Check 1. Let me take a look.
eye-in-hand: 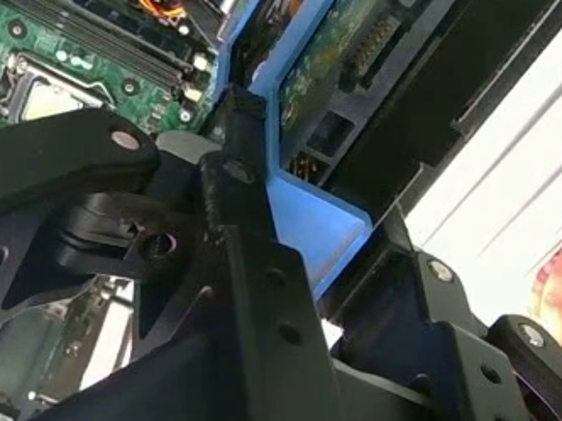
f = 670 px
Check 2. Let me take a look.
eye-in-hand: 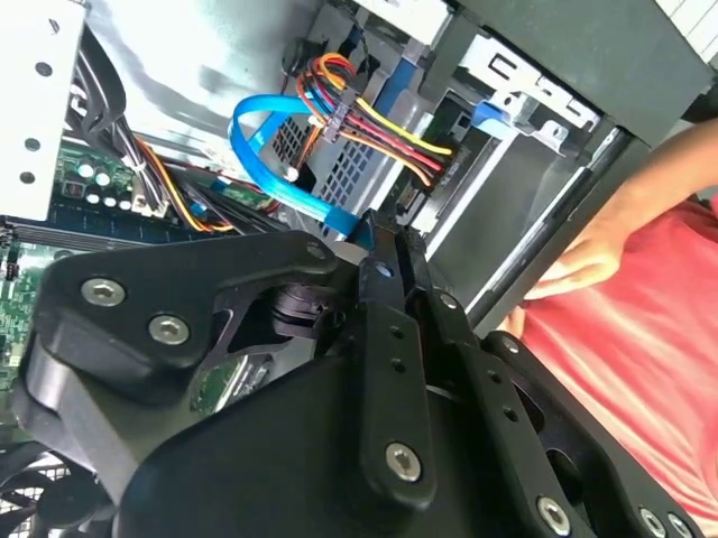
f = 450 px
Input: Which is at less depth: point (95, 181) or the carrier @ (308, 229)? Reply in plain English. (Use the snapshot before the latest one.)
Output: That's point (95, 181).
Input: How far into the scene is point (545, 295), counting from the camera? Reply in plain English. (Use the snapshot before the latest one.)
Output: Approximately 49.7 centimetres.
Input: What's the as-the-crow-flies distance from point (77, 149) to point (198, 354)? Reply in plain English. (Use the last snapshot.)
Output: Straight line: 24.8 centimetres.
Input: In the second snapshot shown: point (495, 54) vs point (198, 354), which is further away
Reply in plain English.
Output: It's point (495, 54).
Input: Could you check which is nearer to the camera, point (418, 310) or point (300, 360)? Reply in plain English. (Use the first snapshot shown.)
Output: Point (300, 360) is nearer the lens.
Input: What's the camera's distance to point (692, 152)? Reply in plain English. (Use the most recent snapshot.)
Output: About 53.8 centimetres from the camera.
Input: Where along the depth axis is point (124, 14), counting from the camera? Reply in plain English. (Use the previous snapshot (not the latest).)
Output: Depth: 38.6 centimetres.
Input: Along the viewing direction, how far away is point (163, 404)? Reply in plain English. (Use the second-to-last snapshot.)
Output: About 7.6 centimetres from the camera.
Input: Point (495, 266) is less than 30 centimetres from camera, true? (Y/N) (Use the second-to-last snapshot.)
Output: N.
